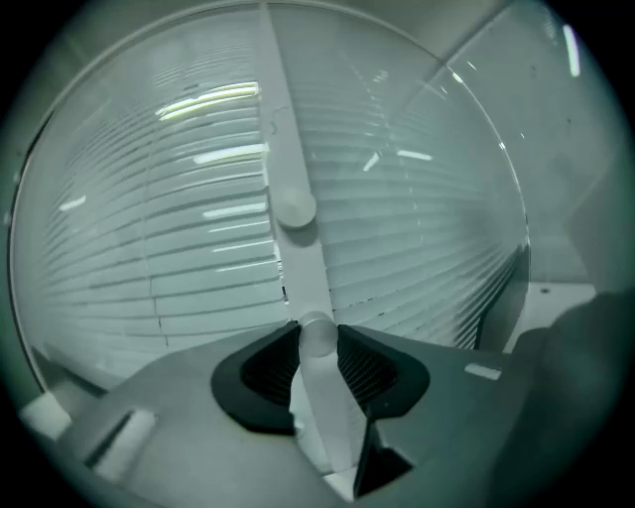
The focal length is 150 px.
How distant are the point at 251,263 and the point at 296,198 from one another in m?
0.074

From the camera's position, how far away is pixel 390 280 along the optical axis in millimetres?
161

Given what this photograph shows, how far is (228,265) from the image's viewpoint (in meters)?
0.127

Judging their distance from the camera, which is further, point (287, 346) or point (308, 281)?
point (308, 281)

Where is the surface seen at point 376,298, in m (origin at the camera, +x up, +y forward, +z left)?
(-0.051, 0.156, -0.065)

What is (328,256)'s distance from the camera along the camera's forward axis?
0.146m

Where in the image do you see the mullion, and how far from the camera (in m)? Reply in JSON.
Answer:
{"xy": [291, 138], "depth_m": 0.110}

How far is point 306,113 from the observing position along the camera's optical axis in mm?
147

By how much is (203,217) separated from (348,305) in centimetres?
16.8

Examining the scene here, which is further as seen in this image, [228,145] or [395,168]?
[395,168]

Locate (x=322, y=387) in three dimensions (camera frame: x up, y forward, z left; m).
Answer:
(-0.131, 0.116, -0.005)

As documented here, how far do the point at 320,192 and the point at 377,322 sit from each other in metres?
0.156

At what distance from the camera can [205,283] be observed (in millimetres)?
120

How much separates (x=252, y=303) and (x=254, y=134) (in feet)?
0.581

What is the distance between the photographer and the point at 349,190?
15.5 cm

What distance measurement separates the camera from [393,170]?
0.171 metres

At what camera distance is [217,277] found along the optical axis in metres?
0.124

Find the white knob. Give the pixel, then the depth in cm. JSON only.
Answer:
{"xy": [318, 333], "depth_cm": 10.5}

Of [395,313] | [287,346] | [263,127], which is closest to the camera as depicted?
[287,346]
